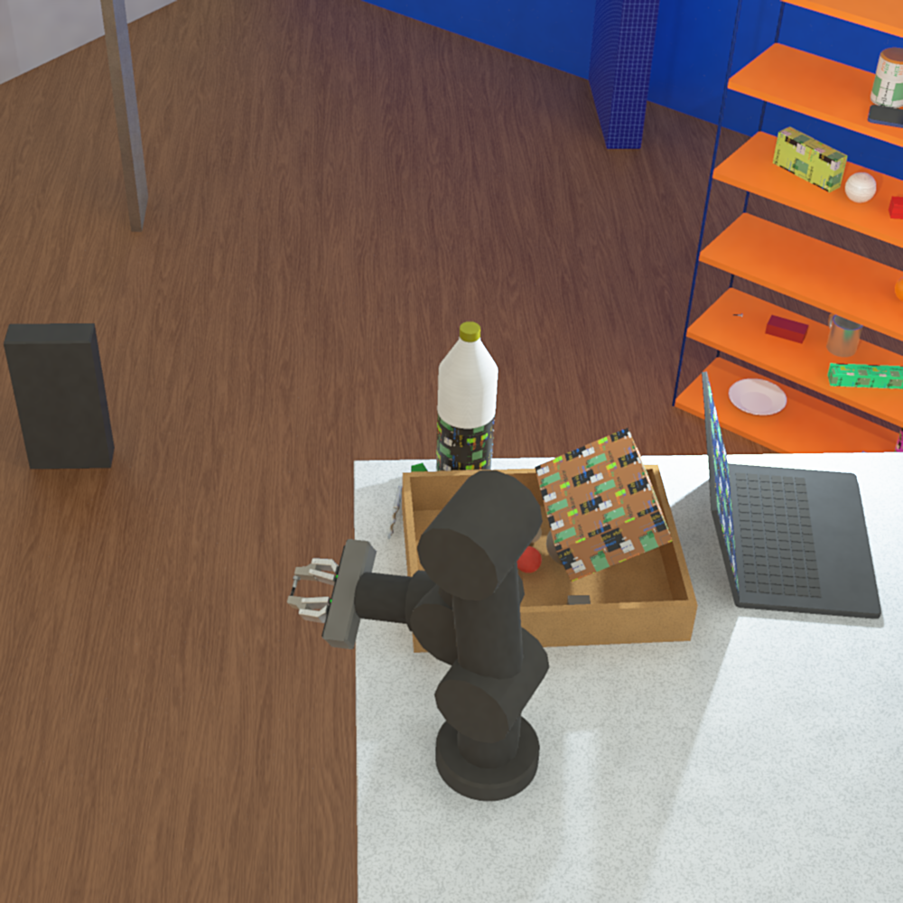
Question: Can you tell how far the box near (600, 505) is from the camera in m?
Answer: approximately 2.11 meters

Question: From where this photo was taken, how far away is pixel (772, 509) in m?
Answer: approximately 2.34 meters

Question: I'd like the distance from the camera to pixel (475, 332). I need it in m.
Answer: approximately 2.17 meters

